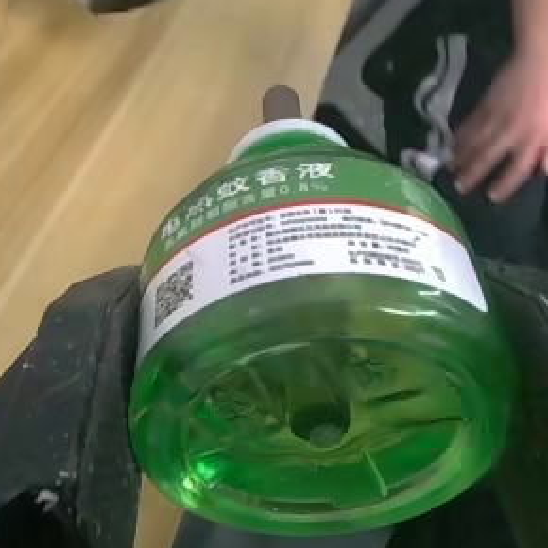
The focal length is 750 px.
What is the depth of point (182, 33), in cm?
42.5
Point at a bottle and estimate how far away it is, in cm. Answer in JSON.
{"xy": [327, 378], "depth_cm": 7.5}
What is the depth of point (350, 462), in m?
0.086
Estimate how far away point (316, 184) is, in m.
0.080
